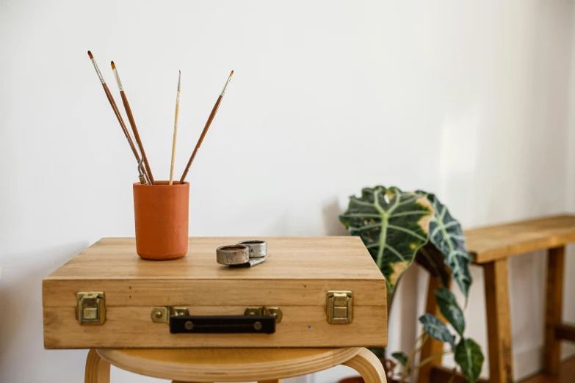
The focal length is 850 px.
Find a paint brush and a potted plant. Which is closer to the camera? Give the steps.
Paint brush: pixel (114, 108), depth ≈ 108.1 cm
Potted plant: pixel (429, 248), depth ≈ 151.5 cm
Depths: 108.1 < 151.5
Closer: paint brush
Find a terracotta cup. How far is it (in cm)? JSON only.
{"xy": [161, 220], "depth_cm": 109.7}
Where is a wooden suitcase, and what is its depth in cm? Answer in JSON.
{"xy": [219, 298], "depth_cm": 101.6}
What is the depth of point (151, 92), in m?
1.300
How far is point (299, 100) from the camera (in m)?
1.475
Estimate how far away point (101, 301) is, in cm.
100.8
